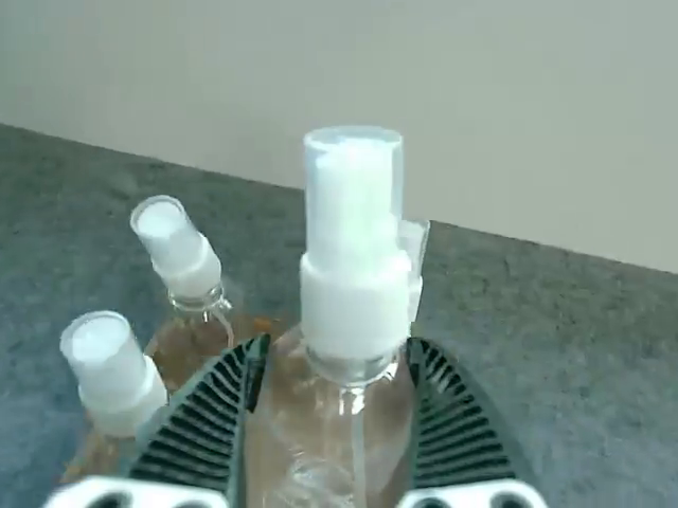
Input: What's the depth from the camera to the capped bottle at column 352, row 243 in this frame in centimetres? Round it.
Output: around 9 cm
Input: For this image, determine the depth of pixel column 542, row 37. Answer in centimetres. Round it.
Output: around 29 cm
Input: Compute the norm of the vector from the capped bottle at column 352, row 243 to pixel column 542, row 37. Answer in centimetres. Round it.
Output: around 27 cm
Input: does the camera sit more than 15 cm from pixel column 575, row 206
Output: yep
